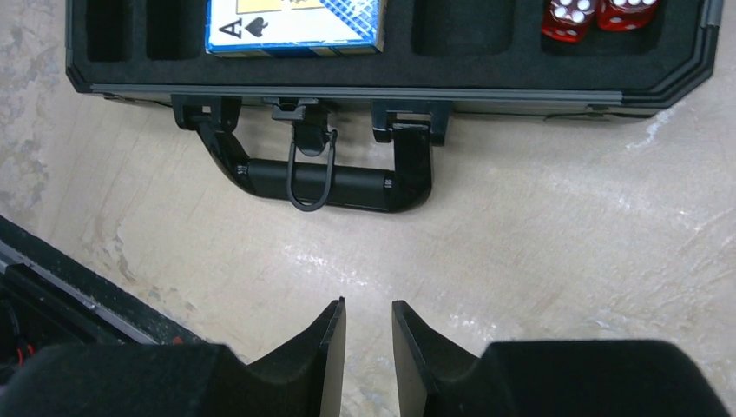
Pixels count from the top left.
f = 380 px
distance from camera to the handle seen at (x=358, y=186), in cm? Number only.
20.7
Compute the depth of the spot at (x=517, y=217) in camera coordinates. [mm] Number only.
202
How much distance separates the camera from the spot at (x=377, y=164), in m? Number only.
0.227
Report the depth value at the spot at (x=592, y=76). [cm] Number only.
14.2
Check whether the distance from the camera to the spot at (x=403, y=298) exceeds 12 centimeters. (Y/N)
Y.
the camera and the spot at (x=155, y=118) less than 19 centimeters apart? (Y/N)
N.
